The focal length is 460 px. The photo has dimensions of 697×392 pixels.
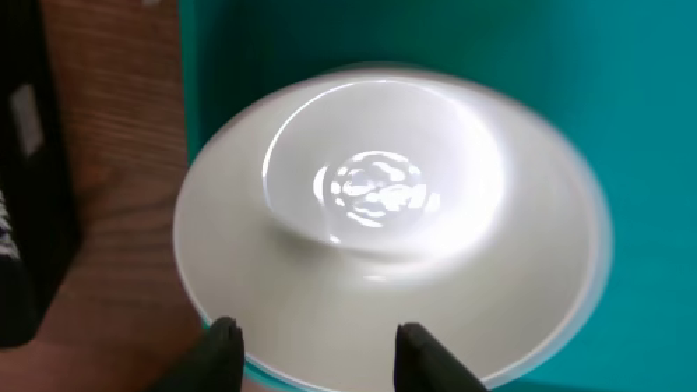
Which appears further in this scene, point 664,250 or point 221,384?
point 664,250

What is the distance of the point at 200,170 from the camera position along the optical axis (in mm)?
121

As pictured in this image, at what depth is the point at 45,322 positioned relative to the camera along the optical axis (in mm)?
229

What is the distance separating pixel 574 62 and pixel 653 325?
129 millimetres

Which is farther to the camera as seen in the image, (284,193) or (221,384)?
(284,193)

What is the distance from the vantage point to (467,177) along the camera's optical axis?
0.156 meters

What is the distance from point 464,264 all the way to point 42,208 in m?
0.153

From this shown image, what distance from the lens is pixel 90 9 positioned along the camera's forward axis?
0.467 ft

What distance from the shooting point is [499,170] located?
0.492 feet

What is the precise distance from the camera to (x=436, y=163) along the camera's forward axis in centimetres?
15.6

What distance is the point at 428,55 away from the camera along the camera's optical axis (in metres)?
0.146

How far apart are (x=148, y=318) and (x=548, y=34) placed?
212 mm

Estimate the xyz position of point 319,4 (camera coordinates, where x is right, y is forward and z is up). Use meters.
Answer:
(-0.009, 0.138, 0.059)

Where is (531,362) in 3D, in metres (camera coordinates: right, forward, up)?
(0.057, 0.147, -0.052)

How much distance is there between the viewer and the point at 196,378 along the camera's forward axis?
6.7 centimetres

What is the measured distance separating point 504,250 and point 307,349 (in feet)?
0.244

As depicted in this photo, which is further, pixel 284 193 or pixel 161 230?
pixel 161 230

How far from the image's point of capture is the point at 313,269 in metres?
0.170

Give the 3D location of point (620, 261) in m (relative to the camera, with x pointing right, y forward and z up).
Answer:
(0.107, 0.187, -0.026)

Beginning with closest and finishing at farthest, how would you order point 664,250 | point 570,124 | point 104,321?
1. point 570,124
2. point 664,250
3. point 104,321

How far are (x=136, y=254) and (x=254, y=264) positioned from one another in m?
0.077

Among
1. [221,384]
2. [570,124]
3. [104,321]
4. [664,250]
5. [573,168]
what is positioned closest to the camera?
[221,384]

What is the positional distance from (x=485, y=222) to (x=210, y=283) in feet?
0.307
